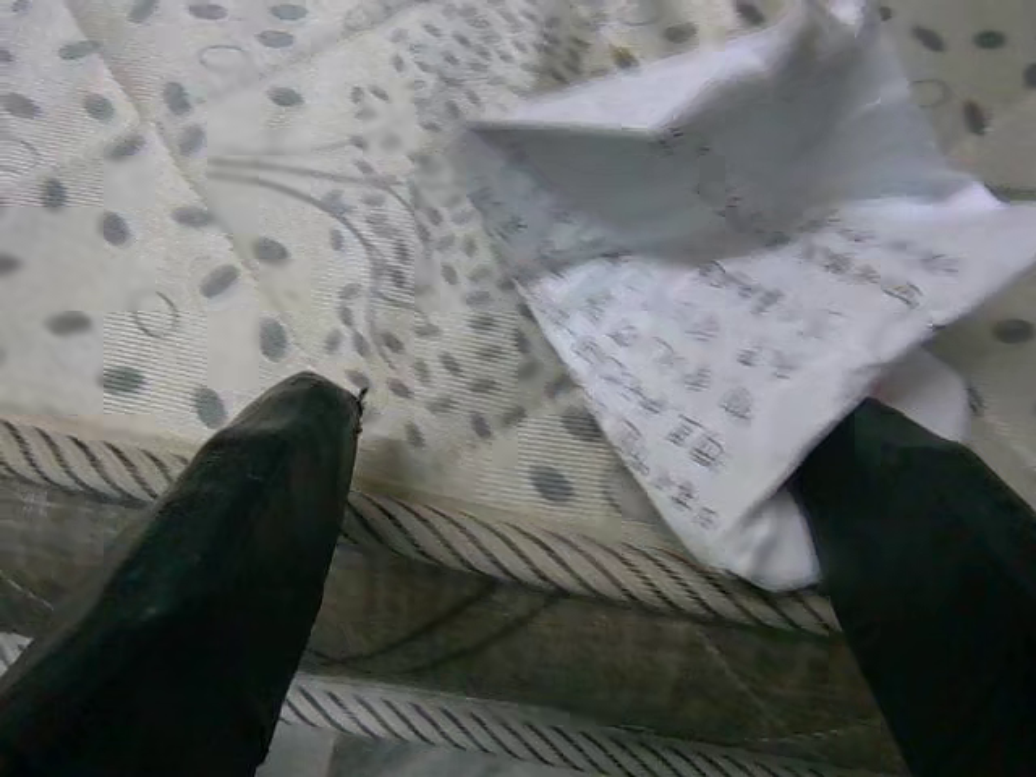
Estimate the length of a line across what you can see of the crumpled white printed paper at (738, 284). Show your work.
Physical span ~ 6.9 cm
Edge pixels: (584, 391), (937, 146)
Span in pixels = sqrt((937 - 584)**2 + (391 - 146)**2) = 430 px
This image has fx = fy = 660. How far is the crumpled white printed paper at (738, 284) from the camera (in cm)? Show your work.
Depth = focal length * physical span / span in pixels = 660 * 6.9 / 430 = 10.6 cm
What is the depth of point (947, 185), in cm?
10.7
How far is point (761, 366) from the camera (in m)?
0.095
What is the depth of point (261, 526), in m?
0.065
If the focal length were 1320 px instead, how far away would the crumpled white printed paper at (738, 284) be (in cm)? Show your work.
Depth = focal length * physical span / span in pixels = 1320 * 6.9 / 430 = 21.2 cm
